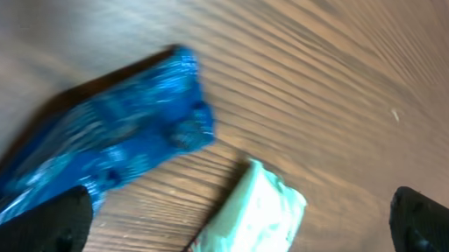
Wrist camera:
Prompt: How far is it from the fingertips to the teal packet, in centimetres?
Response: 10.2 cm

